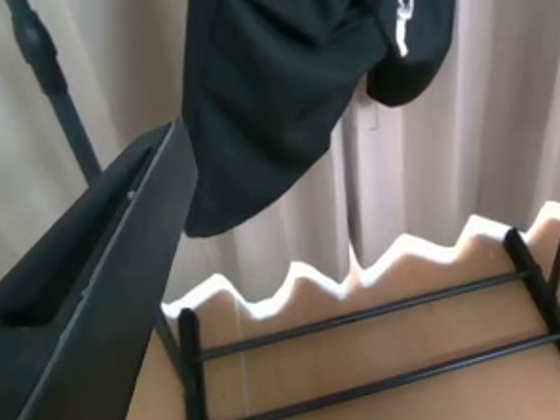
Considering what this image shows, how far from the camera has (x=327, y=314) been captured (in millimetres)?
1389

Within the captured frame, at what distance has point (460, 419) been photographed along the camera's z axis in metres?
1.19

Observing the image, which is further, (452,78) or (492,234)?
(492,234)

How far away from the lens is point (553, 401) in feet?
3.87

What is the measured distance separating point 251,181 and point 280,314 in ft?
2.47

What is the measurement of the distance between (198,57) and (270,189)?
0.22 m

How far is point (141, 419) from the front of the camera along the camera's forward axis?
4.231ft

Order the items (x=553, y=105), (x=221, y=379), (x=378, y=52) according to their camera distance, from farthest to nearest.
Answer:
1. (x=221, y=379)
2. (x=553, y=105)
3. (x=378, y=52)

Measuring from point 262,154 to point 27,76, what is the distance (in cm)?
49.6

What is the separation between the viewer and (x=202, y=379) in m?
1.33

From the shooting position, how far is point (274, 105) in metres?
0.62

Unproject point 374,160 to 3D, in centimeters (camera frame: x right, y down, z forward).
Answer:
(18.0, -9.4, 116.8)

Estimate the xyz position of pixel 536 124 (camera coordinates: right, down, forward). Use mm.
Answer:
(507, -169, 1171)

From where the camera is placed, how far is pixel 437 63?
0.83 meters

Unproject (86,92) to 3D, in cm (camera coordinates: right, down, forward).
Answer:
(-28.0, -17.5, 95.6)

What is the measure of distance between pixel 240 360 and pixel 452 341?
0.45 meters

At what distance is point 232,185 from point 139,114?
1.313 ft

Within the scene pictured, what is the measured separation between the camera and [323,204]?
4.022 ft

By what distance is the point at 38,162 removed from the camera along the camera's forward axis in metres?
1.11

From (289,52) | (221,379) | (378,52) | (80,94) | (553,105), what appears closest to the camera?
(289,52)

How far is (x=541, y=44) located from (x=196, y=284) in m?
0.87

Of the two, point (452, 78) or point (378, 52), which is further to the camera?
point (452, 78)

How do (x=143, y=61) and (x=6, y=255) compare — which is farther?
(x=6, y=255)
